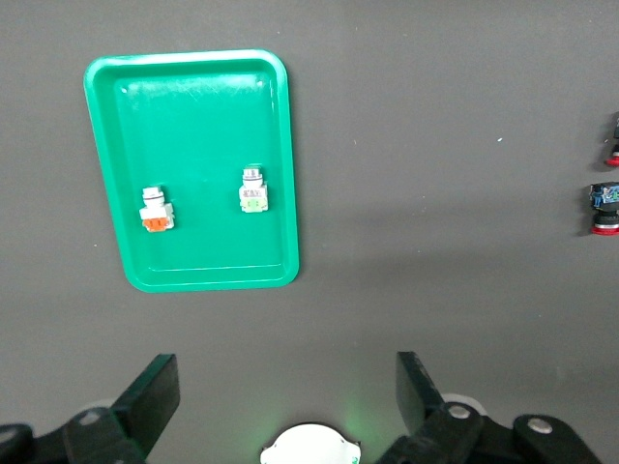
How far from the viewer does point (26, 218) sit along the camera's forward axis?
56.2 centimetres

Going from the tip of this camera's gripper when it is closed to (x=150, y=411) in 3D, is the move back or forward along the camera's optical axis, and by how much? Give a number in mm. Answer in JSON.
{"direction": "back", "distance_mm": 39}

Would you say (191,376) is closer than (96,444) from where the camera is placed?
No

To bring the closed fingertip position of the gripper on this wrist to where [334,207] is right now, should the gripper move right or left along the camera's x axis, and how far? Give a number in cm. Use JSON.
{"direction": "right", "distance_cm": 4.3}

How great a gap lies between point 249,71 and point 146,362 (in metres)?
0.505

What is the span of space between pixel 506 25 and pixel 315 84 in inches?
10.25

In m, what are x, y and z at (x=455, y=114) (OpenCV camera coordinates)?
(0.200, -0.170, 0.522)

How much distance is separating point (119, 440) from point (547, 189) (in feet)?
2.050

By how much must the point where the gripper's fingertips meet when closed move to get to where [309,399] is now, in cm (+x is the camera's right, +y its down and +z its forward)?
(0.4, 23.3, 51.0)

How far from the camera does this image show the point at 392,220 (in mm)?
570

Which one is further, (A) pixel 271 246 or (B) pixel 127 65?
(A) pixel 271 246

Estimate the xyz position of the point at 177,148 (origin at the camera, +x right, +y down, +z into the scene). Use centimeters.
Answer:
(-19.2, -12.5, 53.2)

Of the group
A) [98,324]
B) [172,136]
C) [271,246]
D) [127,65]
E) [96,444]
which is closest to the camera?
[96,444]

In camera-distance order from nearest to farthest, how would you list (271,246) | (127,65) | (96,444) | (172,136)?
1. (96,444)
2. (127,65)
3. (172,136)
4. (271,246)

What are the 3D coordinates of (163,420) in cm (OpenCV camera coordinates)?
(-5.5, 6.8, 13.7)

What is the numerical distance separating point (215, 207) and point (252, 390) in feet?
1.106

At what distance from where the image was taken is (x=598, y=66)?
50.4 cm

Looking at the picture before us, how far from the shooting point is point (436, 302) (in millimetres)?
614

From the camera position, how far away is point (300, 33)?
0.488 m

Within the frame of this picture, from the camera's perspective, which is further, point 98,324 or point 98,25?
point 98,324

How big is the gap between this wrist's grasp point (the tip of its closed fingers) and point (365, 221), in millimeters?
424

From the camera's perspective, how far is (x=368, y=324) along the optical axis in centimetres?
62.6

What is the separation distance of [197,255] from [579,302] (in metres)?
0.629

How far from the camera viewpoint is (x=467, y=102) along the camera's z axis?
51.7 cm

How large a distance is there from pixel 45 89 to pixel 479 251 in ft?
2.195

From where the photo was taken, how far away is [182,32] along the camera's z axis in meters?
0.486

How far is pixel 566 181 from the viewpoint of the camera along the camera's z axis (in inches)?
21.75
